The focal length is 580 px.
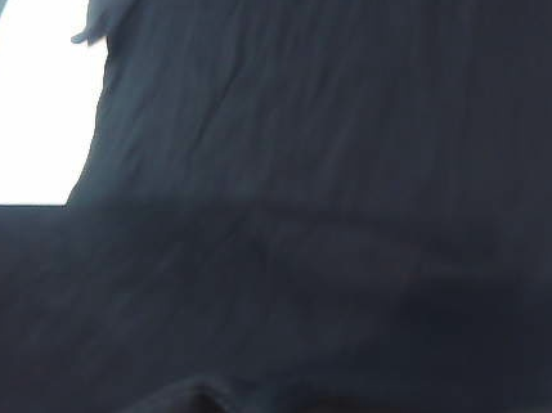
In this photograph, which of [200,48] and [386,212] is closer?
[386,212]

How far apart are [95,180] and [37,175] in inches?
5.09

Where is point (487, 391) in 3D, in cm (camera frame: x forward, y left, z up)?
(24.8, -9.2, -8.1)

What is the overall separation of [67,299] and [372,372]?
272 millimetres

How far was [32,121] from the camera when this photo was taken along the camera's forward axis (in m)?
0.694

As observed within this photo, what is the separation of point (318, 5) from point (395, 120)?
11.8 cm

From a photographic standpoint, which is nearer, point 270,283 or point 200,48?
point 270,283

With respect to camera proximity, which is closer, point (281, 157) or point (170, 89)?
point (281, 157)

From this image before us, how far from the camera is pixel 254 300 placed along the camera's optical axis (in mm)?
362

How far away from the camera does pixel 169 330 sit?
1.298ft

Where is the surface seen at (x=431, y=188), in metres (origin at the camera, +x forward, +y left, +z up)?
(0.304, -0.082, 0.010)

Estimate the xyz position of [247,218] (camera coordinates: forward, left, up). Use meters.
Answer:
(0.395, 0.019, -0.008)

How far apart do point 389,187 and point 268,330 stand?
0.110 metres

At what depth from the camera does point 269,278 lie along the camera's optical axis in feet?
1.183

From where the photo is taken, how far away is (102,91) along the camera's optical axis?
1.943 ft

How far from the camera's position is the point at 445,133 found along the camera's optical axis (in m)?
0.306

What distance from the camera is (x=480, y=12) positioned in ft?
1.011

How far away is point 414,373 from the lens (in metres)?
0.273

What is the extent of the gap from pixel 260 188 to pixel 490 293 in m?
0.180

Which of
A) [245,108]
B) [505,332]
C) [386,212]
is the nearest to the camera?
[505,332]

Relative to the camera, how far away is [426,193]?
12.01 inches

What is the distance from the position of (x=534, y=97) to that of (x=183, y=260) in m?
0.255

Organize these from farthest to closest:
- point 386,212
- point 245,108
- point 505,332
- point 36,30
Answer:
point 36,30 > point 245,108 > point 386,212 > point 505,332
